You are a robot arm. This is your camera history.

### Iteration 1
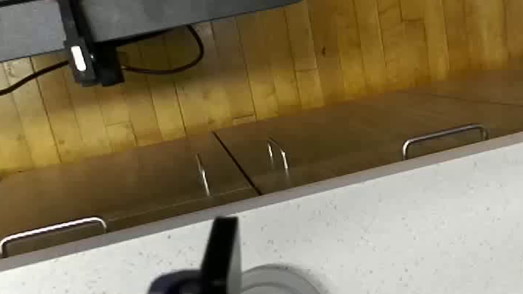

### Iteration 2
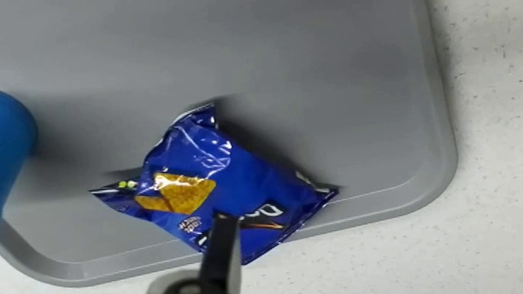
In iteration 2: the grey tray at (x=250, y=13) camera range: 0.347 meters
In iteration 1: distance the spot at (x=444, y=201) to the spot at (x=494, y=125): 0.242 meters
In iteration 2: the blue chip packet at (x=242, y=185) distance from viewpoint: 0.386 meters
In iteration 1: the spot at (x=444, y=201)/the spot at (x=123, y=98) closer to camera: the spot at (x=444, y=201)
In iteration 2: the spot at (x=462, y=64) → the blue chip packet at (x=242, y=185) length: 0.172 meters
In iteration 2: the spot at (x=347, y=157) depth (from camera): 0.409 meters
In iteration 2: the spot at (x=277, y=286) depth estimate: 0.513 meters
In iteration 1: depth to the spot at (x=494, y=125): 0.668 meters
